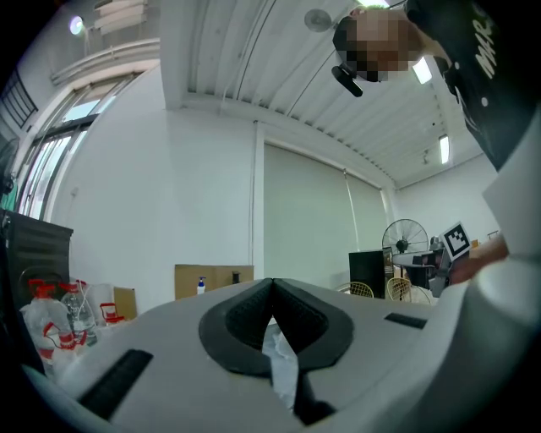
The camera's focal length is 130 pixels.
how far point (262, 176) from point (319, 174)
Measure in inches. 42.5
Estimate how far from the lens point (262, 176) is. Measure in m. 1.237
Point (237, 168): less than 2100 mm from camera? Yes.
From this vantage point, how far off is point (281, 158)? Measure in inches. 64.4
